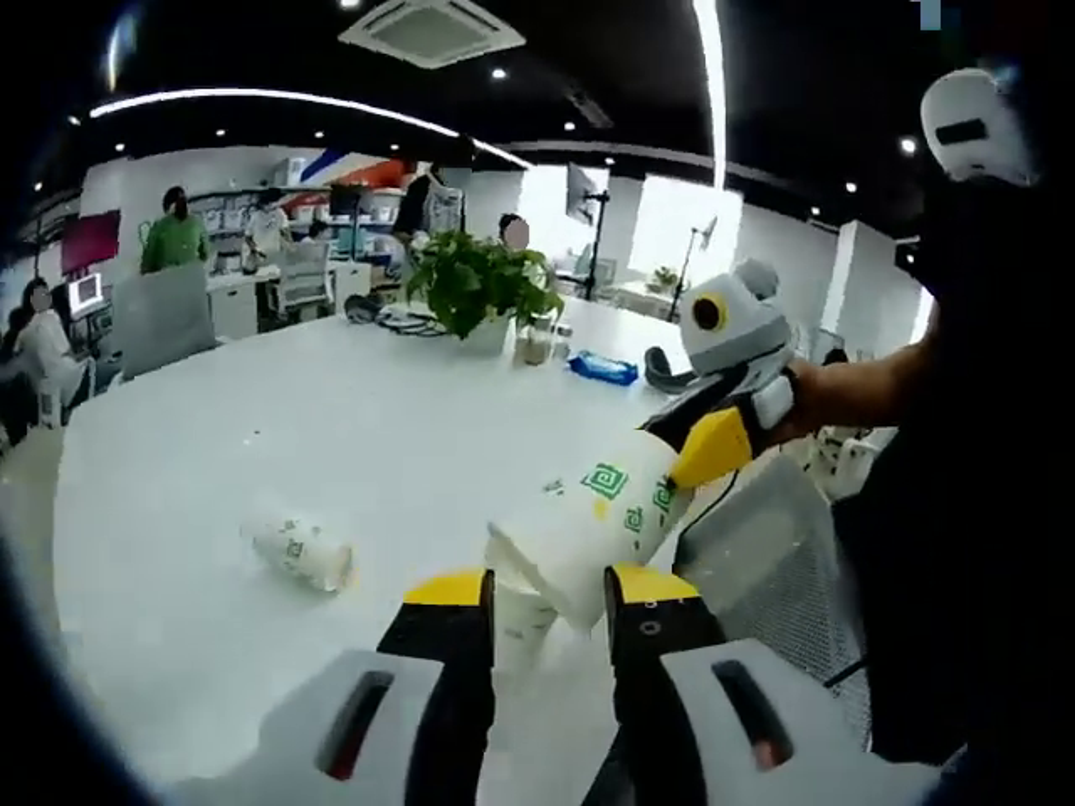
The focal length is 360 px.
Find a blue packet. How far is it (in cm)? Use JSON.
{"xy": [588, 365], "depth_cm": 87.3}
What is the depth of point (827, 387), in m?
0.227
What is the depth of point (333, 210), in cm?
295.3
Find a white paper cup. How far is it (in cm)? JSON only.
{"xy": [595, 519], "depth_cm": 13.0}
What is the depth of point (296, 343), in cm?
80.0
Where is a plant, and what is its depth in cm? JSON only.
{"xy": [472, 281], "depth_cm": 74.9}
